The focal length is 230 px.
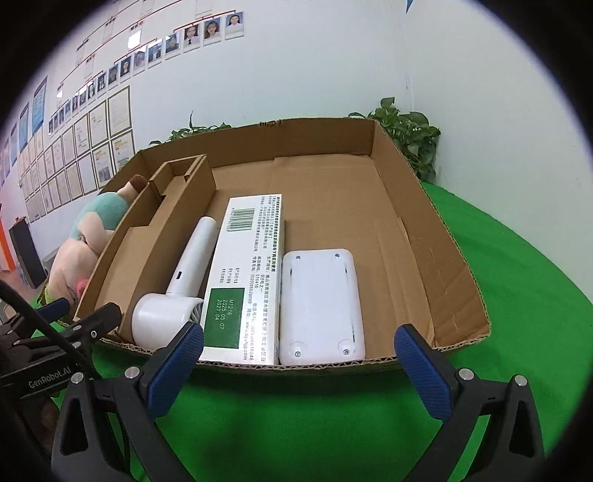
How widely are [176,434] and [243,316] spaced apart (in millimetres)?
114

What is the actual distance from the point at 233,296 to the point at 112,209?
0.683 feet

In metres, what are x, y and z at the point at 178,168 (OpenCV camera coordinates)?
(-0.183, -0.138, 0.301)

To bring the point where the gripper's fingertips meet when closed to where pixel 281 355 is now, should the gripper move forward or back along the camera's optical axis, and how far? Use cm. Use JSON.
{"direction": "forward", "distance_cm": 3.4}

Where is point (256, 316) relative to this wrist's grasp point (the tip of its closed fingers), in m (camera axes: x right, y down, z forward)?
(-0.032, 0.008, 0.040)

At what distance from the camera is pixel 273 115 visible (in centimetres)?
95.4

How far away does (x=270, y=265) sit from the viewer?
196mm

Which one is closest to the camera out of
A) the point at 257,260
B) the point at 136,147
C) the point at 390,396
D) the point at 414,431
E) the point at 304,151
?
the point at 414,431

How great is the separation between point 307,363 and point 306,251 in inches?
4.05

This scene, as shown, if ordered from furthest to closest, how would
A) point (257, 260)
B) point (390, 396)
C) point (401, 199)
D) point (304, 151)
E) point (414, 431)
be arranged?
point (304, 151) → point (401, 199) → point (257, 260) → point (390, 396) → point (414, 431)

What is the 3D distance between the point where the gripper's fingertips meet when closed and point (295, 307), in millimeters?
55

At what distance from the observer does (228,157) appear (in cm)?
36.9

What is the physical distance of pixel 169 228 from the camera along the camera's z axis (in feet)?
0.70

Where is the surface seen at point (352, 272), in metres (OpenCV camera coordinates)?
(0.050, 0.013, 0.200)

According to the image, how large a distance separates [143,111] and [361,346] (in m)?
1.53

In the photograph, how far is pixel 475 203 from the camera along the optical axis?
550 mm

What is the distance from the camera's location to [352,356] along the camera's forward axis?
15.7cm

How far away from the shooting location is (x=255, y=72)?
32.84 inches

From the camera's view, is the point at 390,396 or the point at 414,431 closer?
the point at 414,431

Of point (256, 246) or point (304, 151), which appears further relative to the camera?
point (304, 151)

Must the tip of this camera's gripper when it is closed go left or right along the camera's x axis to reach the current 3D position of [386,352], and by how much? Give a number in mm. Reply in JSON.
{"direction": "right", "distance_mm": 75}

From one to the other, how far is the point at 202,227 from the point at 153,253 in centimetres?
6.7

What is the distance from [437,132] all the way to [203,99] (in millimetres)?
1114

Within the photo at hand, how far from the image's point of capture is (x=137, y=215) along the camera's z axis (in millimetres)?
245

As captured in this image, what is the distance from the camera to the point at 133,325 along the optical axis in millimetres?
148

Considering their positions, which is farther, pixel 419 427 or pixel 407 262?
pixel 407 262

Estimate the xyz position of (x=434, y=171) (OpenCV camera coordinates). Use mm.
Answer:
(572, -356, 771)
